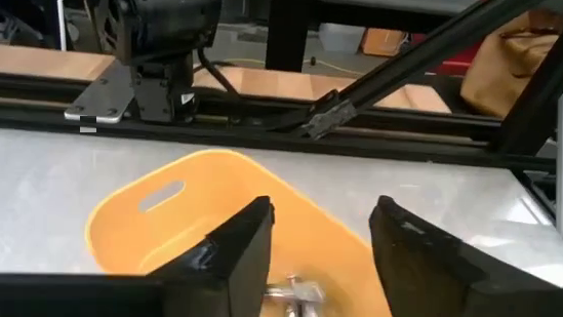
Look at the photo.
I'd like to know which is nearer the camera: the spot at pixel column 288, row 169 or the yellow tray at column 195, row 209.
The yellow tray at column 195, row 209

